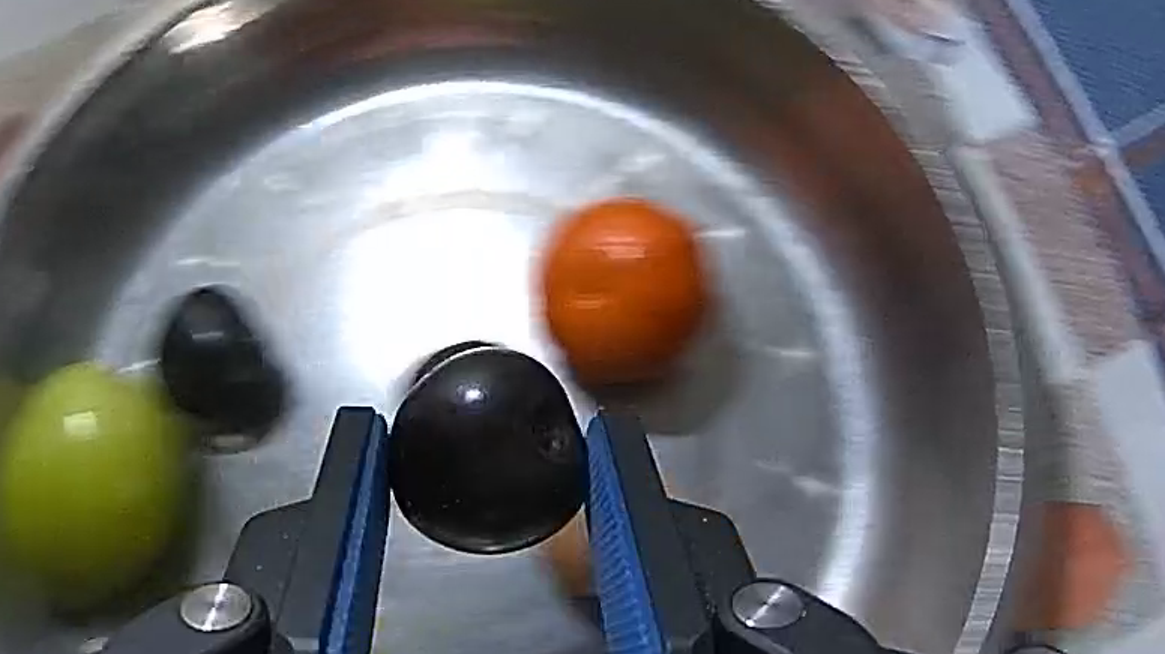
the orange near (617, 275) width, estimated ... 0.031 meters
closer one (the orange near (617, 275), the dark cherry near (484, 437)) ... The dark cherry
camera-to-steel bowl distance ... 0.225 meters
